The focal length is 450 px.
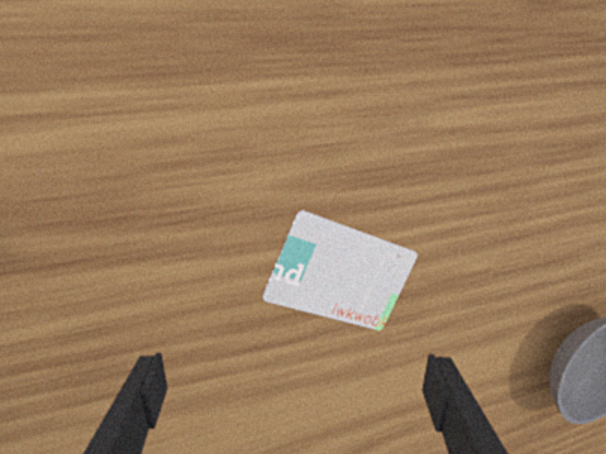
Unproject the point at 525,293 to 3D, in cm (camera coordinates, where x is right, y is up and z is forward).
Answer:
(15.7, -4.8, 32.8)

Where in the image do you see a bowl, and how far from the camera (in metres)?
(599, 367), 0.380 metres

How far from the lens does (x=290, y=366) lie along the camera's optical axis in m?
0.268

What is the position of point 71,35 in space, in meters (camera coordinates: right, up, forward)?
(-0.093, 0.077, 0.180)

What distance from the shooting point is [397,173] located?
0.847 ft

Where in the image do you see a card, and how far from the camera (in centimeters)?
(339,272), 26.1 centimeters

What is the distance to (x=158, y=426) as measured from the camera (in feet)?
0.802

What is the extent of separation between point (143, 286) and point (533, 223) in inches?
9.89

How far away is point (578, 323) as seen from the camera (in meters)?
0.362

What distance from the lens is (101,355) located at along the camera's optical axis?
0.724 feet

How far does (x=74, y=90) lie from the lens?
0.608 feet

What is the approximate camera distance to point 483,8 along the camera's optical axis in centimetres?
25.0

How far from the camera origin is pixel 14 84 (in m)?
0.177

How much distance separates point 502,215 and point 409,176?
0.261ft
